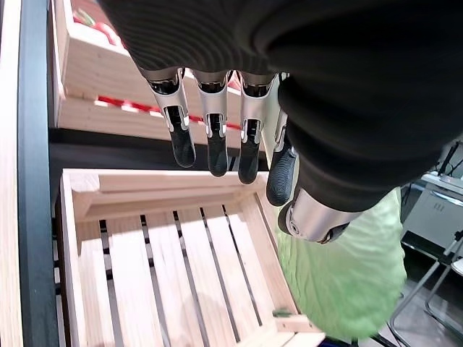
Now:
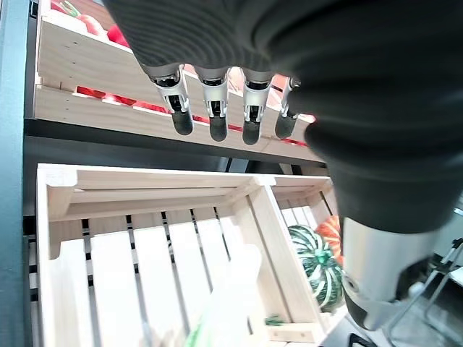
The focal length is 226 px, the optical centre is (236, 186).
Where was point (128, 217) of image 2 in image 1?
[142, 217]
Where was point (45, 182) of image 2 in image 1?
[71, 187]
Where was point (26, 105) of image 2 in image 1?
[49, 115]
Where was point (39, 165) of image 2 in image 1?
[64, 170]
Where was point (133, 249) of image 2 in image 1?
[148, 244]
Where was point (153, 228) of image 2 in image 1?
[166, 225]
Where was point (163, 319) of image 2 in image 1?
[179, 311]
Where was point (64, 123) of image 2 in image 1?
[85, 131]
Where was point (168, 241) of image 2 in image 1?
[180, 237]
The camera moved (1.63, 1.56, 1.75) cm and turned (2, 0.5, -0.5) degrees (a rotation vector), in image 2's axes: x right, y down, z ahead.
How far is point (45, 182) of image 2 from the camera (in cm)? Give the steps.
Match in image 1: (71, 187)
Lens distortion: small
Without the rotation = (71, 187) rotated by (-2, -0.5, 0.5) degrees = (68, 193)
Parallax in x = 68 - 45 = 23 px
Pixels from centre = 68 - 236 = -168 px
Depth = (focal length * move right - pixels from centre * move ahead) / parallax = (226 * 1.63 - (-168) * 1.75) / 23 = (368.38 - (-294)) / 23 = 662.38 / 23 = 28.8 cm
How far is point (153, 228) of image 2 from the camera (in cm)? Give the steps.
Match in image 1: (166, 225)
Lens distortion: small
Without the rotation = (166, 225) rotated by (-2, -0.5, 0.5) degrees = (163, 233)
Parallax in x = 163 - 153 = 10 px
Pixels from centre = 163 - 236 = -73 px
Depth = (focal length * move right - pixels from centre * move ahead) / parallax = (226 * 1.63 - (-73) * 1.75) / 10 = (368.38 - (-127.75)) / 10 = 496.13 / 10 = 49.6 cm
